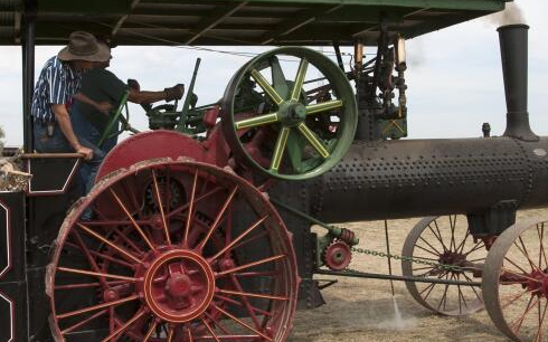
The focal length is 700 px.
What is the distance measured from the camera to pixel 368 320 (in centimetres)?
656

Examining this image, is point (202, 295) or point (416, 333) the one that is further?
point (416, 333)

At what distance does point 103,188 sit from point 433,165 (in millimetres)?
2895

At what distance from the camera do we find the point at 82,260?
4285 millimetres

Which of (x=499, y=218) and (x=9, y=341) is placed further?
(x=499, y=218)

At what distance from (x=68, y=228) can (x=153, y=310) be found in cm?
68

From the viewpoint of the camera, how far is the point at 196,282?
4.12 metres

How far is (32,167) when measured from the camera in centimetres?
413

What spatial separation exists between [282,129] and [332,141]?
1.50 feet

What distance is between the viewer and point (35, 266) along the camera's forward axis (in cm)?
416

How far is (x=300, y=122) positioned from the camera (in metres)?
4.52

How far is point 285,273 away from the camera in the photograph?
4435mm

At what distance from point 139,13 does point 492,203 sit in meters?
3.28

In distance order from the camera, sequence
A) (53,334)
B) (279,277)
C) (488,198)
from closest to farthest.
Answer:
(53,334)
(279,277)
(488,198)

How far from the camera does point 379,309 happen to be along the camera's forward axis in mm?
7101

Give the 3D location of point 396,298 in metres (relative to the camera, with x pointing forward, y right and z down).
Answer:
(7.61, 1.32, 1.38)

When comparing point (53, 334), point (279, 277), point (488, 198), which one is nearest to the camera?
point (53, 334)

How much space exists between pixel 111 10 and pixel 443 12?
8.70 ft

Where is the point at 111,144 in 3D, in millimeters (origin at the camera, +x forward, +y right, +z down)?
(4852, -1133, -183)

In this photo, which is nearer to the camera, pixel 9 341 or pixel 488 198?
pixel 9 341

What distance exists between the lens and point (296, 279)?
14.3 feet

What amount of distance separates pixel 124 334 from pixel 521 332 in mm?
3426

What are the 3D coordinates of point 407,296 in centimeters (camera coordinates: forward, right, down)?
(772, 146, 137)
